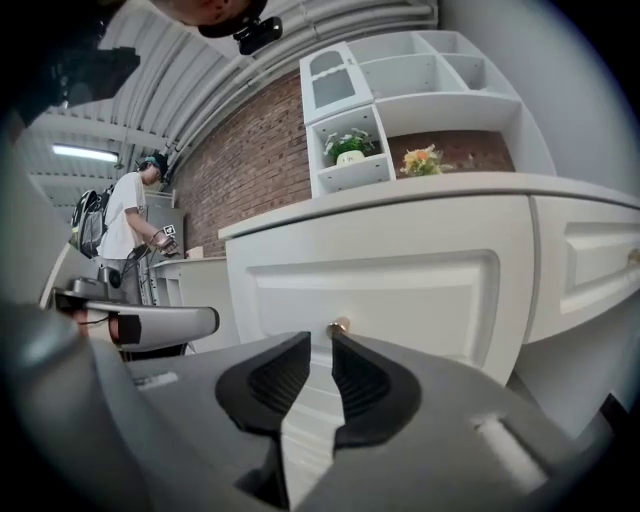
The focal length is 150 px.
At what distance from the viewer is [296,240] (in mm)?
157

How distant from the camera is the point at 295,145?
90.9 centimetres

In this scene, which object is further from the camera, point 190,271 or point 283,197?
point 283,197

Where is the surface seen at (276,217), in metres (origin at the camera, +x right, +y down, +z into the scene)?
(-0.050, -0.044, 0.163)

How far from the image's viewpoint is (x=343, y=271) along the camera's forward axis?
14.5 cm

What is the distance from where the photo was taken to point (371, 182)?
61.2 centimetres

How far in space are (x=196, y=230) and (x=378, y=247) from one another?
6.997ft

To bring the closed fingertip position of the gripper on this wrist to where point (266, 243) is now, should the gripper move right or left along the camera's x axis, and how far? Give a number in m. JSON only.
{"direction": "left", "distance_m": 0.060}

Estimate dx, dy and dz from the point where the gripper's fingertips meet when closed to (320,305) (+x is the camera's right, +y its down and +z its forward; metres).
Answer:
(0.006, -0.002, 0.046)

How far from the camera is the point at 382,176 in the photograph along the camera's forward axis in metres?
0.554

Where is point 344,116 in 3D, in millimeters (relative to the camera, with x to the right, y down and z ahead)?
(93, -558, 469)

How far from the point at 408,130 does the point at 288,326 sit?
91.9 cm

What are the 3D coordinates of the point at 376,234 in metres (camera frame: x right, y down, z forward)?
(0.047, -0.019, 0.122)

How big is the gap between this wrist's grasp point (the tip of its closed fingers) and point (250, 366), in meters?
0.056

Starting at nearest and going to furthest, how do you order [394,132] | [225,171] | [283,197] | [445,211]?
[445,211] → [394,132] → [283,197] → [225,171]

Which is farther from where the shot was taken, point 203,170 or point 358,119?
point 203,170

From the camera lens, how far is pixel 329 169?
501 millimetres

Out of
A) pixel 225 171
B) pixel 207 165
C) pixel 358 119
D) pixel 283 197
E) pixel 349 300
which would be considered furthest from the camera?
pixel 207 165

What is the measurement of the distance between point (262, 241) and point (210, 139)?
7.877 ft

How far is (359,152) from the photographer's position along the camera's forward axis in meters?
0.507

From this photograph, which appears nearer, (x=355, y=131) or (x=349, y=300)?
(x=349, y=300)

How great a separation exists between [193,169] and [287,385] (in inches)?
107.16

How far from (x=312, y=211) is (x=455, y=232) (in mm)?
127

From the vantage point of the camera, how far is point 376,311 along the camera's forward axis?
0.132m

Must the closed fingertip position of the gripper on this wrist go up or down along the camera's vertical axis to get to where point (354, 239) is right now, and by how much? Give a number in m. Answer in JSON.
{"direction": "up", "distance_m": 0.068}

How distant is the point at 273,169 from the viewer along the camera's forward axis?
0.991 m

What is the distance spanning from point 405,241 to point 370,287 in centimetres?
5.2
